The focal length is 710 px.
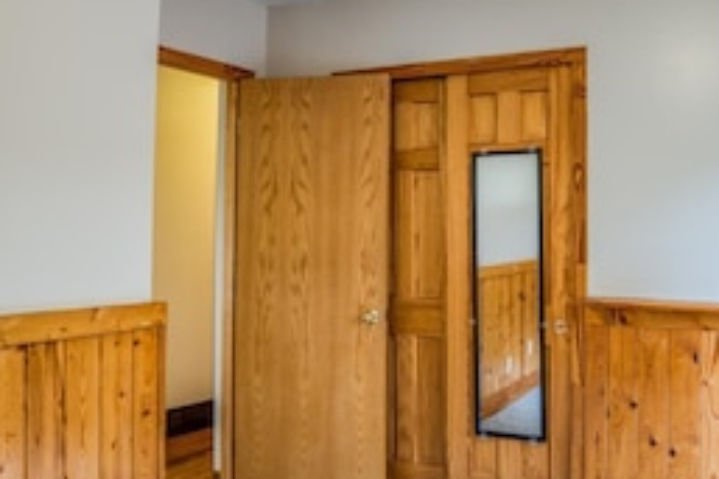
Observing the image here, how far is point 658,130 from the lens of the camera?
2.84m

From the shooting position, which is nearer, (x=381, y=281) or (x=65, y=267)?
(x=65, y=267)

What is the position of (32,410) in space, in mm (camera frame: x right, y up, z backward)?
(-983, -547, -2525)

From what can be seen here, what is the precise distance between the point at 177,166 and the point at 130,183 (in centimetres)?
229

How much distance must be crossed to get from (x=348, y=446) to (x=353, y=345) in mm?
491

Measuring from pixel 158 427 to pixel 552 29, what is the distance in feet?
7.64

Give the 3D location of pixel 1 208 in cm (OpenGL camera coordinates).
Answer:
(-105, 9, -251)

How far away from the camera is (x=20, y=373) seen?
2.50m

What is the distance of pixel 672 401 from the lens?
2.72 metres

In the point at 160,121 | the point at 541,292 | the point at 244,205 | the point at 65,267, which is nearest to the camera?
the point at 65,267

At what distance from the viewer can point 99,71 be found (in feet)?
9.15

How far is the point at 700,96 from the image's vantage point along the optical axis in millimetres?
2751

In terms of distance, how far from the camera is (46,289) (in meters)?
2.61

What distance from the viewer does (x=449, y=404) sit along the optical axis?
339cm

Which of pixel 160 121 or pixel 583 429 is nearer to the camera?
pixel 583 429

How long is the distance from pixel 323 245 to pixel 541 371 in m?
1.23

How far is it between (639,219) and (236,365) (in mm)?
2161

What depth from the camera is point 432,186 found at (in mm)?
3573

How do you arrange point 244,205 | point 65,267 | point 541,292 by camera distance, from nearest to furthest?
1. point 65,267
2. point 541,292
3. point 244,205

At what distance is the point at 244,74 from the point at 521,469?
2.41 meters

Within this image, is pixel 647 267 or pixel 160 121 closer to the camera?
pixel 647 267

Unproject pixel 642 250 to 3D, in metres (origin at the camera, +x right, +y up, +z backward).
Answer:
(1.22, -0.05, -2.87)

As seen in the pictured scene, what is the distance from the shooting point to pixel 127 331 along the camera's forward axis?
281 centimetres
